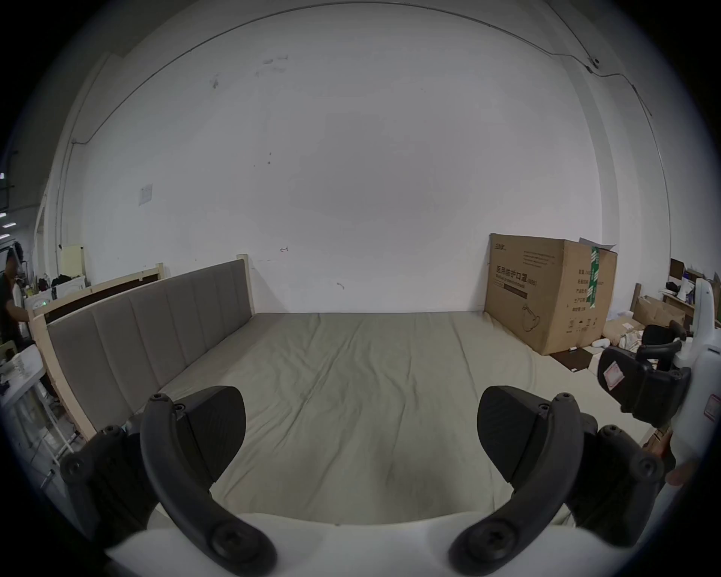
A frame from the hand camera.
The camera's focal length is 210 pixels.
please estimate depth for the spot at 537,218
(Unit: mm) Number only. 1084
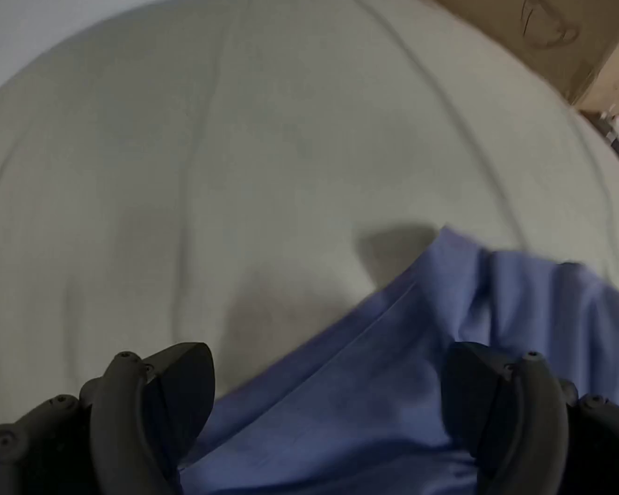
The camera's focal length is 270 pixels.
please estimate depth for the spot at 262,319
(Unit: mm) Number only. 118
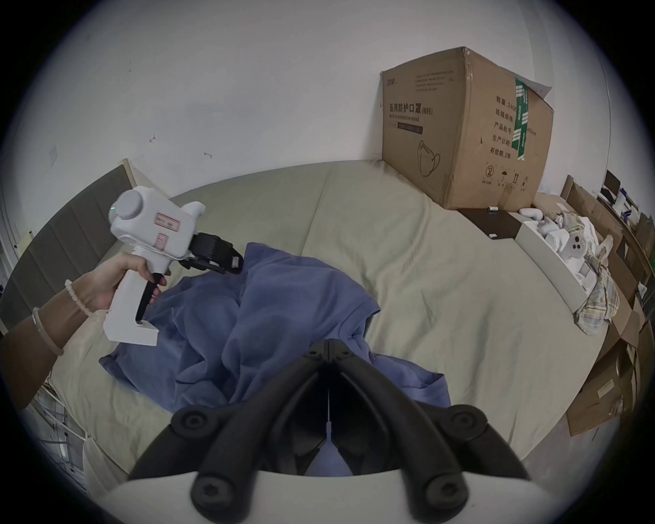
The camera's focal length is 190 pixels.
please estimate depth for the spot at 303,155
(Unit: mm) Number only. 892
